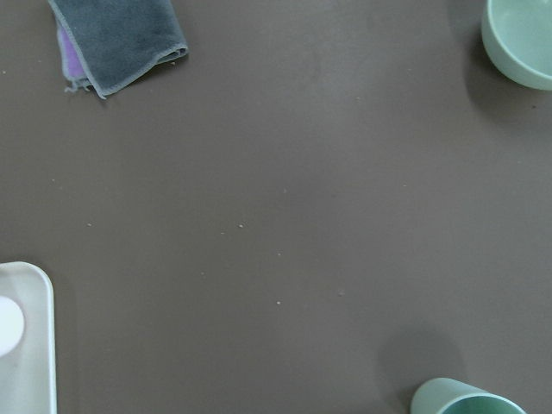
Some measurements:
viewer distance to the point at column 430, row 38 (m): 0.404
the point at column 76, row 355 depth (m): 0.377
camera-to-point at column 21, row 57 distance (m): 0.431
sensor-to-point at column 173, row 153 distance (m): 0.402
